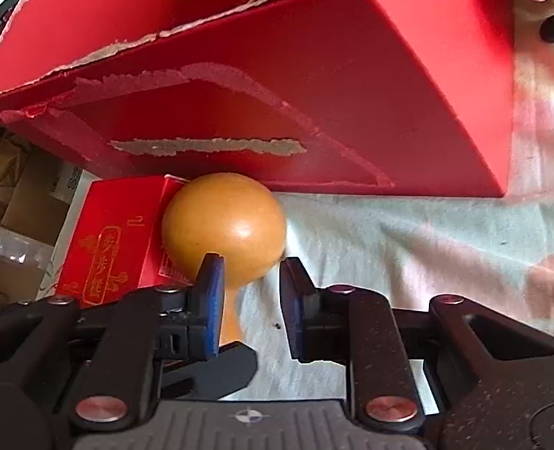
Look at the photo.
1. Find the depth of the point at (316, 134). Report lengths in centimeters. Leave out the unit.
17.2
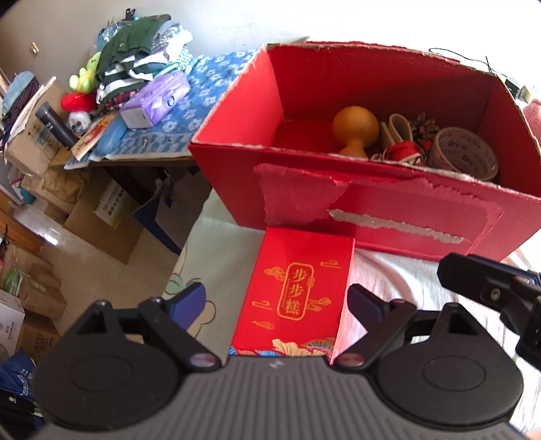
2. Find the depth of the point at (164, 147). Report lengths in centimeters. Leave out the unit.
43.3
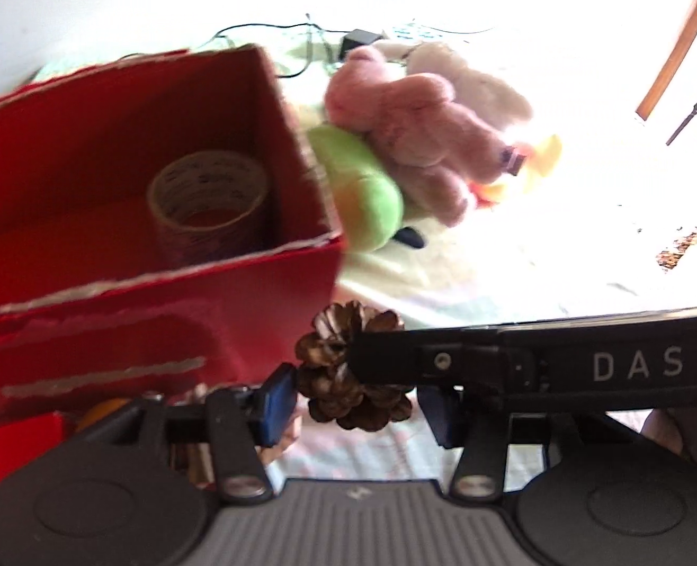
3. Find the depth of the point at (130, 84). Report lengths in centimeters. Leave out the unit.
22.6
